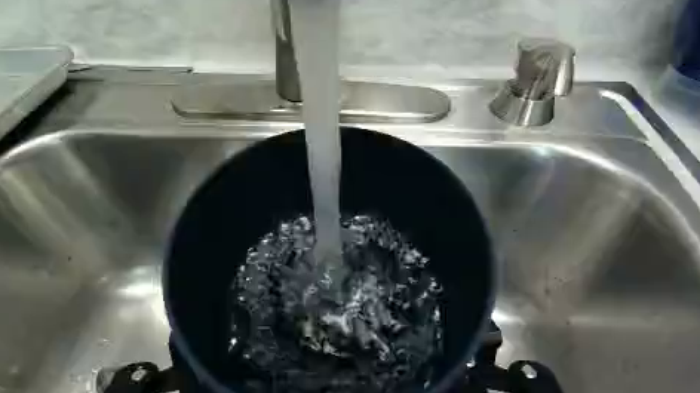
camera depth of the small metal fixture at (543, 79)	11.0 inches
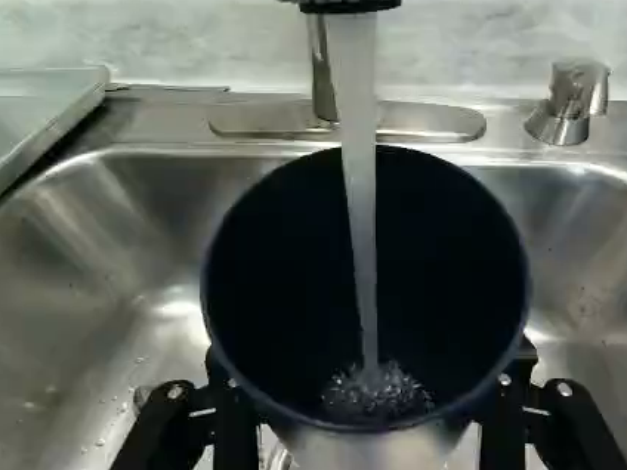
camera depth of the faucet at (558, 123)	11.9 inches
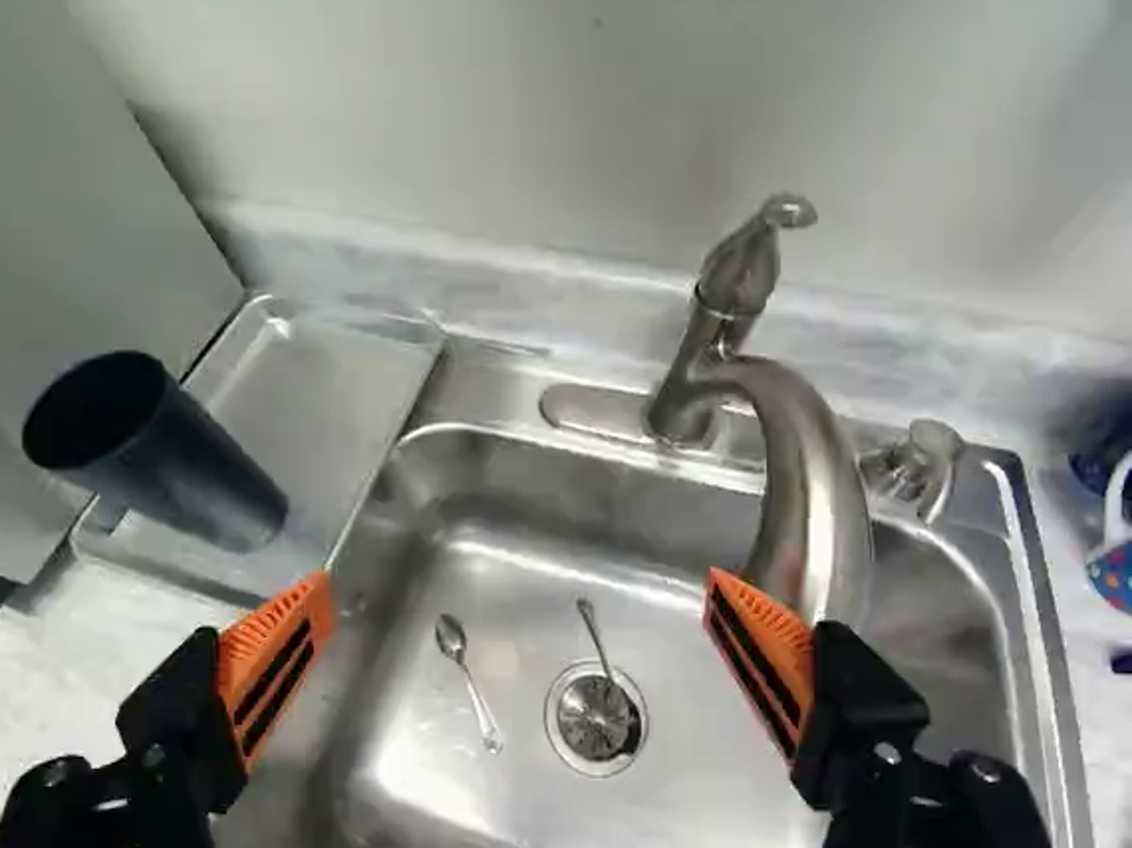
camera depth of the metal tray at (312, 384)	20.0 inches
